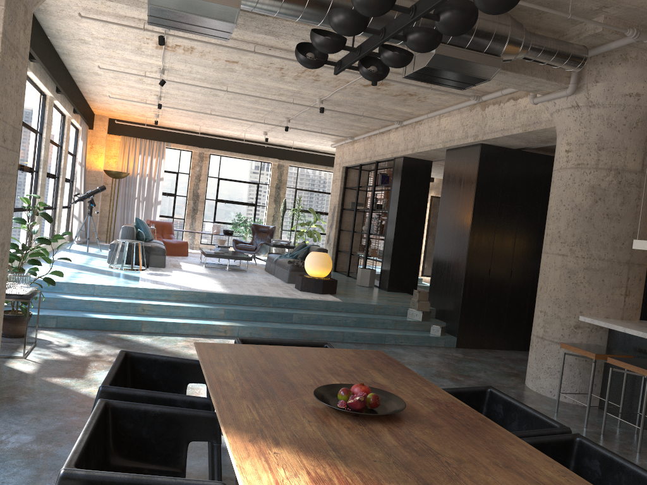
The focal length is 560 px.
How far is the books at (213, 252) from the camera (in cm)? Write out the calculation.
Edge pixels: (204, 251), (224, 252)
Actual size ≈ 38.8 cm
Apparent size = sqrt((224 - 204)^2 + (252 - 251)^2) = 20 px
Distance = focal length * actual size / apparent size = 560 * 38.8 / 20 = 1086.4 cm
